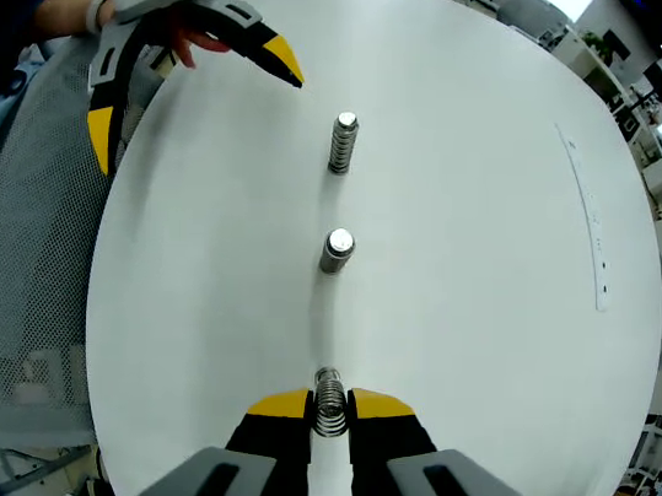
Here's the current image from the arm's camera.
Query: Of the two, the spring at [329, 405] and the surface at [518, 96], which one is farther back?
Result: The surface at [518, 96], I'd say.
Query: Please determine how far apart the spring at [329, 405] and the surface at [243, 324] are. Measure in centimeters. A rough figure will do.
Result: Close to 9 cm.
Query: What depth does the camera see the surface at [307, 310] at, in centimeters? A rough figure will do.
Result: Close to 17 cm.
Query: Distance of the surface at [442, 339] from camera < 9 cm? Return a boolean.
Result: False
